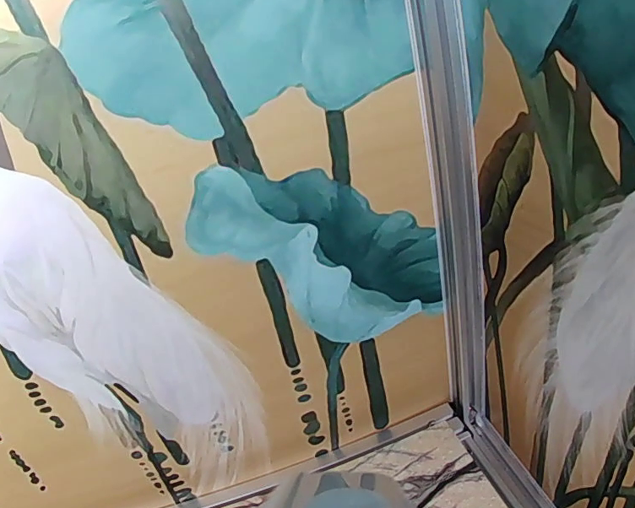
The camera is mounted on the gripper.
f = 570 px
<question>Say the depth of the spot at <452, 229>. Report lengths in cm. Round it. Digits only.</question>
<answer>60</answer>
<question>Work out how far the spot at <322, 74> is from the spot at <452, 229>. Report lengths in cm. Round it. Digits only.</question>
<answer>22</answer>
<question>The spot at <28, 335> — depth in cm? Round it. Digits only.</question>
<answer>52</answer>
